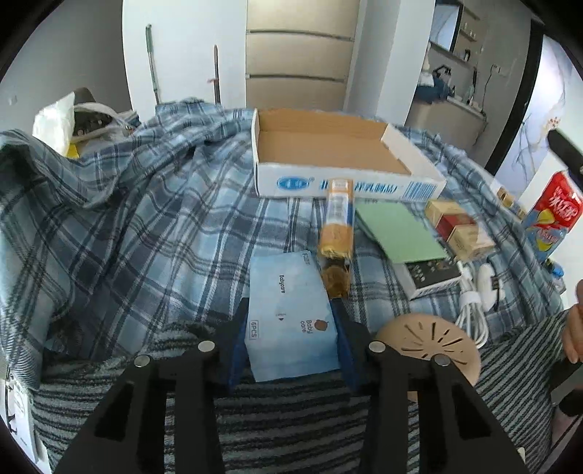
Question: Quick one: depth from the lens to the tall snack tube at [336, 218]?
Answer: That's 0.143 metres.

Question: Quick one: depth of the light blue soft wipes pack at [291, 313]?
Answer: That's 0.100 metres.

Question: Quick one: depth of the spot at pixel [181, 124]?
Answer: That's 0.301 metres.

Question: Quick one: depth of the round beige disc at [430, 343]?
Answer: That's 0.117 metres.

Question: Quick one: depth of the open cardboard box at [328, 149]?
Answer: That's 0.309 metres.

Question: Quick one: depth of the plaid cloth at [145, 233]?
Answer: That's 0.186 metres.

